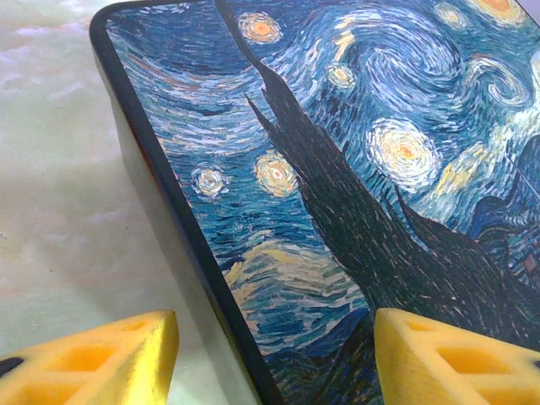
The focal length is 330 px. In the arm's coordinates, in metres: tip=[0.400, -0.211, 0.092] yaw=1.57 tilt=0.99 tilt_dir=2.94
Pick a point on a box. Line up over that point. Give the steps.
Box: pixel (337, 169)
Where the gripper would land: (273, 305)
Gap right in the image ≈ 0.020 m
Gap up in the image ≈ 0.045 m
Image right, in the arm's axes = (cos(yaw), sin(yaw)) = (cos(1.57), sin(1.57)) = (0.001, 1.000)
Image up, in the arm's axes = (-sin(yaw), cos(yaw)) = (-1.000, 0.001)
Move = gap right * image right + gap up * image up = 0.020 * (0.001, 1.000) + 0.045 * (-1.000, 0.001) = (-0.045, 0.020) m
Goal = tip + move = (0.400, -0.211) + (-0.045, 0.020) = (0.355, -0.191) m
Length of the move = sqrt((-0.045)^2 + 0.020^2) = 0.049 m
Already lined up (within 0.02 m)? 0.049 >= 0.02, so no
